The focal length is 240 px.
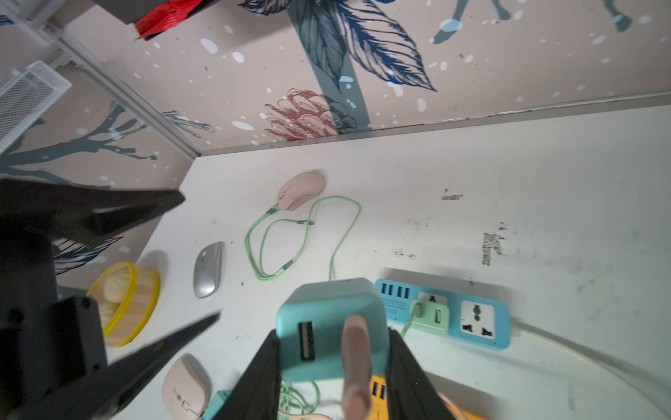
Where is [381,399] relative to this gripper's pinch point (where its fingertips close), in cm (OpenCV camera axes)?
(5.5, 15.8, 17.9)

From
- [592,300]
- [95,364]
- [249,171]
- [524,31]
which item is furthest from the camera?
[249,171]

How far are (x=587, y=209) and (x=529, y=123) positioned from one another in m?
0.159

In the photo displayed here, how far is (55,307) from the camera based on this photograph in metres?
0.139

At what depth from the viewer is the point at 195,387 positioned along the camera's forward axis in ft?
1.259

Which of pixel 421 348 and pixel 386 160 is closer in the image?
pixel 421 348

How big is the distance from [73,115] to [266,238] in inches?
22.37

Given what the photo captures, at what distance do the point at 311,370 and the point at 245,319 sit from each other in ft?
1.316

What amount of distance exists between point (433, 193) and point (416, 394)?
37.7 centimetres

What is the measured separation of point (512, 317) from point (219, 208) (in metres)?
0.623

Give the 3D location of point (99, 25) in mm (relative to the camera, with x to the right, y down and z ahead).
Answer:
(-506, -365, 507)

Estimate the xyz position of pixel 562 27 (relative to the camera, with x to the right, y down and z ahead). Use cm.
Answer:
(32.0, -23.3, 32.8)

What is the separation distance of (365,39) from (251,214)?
0.407m

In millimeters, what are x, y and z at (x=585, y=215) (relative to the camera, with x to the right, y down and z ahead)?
(328, 10, 306)

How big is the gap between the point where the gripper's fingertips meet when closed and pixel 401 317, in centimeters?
24.3

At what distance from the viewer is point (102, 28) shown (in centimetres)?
51.2

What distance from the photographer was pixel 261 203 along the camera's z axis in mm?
557

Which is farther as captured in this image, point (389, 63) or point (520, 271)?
point (389, 63)

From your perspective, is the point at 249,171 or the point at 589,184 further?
the point at 249,171

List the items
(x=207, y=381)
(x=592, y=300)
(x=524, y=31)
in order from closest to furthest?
(x=592, y=300)
(x=524, y=31)
(x=207, y=381)

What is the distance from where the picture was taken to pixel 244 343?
409 millimetres

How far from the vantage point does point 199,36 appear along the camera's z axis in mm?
480

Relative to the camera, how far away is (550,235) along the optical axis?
310 millimetres

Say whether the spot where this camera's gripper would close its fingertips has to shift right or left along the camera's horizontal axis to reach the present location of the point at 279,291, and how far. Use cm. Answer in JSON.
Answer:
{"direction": "left", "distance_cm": 9.9}

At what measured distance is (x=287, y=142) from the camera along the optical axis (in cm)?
66.1

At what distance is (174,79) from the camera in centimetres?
58.7

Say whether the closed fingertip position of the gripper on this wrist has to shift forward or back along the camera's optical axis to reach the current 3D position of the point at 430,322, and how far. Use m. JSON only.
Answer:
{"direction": "forward", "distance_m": 0.157}
